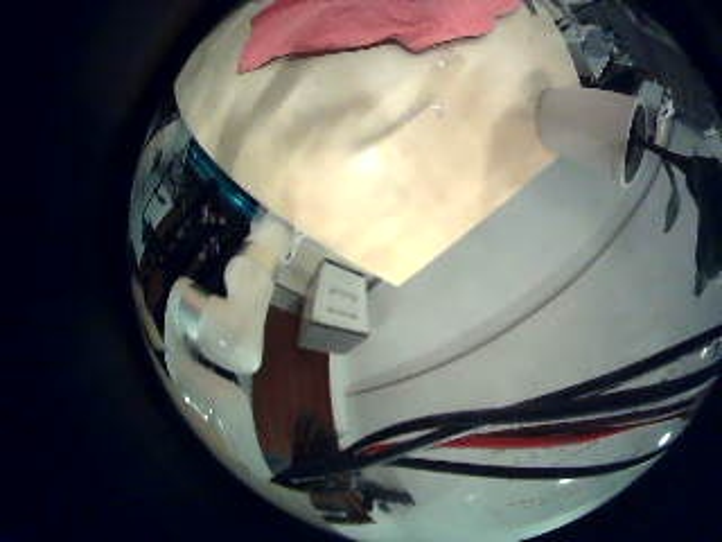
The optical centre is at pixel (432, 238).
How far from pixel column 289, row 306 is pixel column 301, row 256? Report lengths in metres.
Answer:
0.551 meters
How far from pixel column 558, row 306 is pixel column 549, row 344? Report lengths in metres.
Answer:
0.156 meters
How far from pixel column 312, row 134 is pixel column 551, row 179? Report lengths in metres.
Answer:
1.114 meters
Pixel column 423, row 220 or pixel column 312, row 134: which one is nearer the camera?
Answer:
pixel column 312, row 134
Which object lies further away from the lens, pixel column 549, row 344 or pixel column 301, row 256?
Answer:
pixel column 301, row 256
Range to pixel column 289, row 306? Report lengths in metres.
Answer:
1.189 meters
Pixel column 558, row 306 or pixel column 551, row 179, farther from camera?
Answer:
pixel column 551, row 179
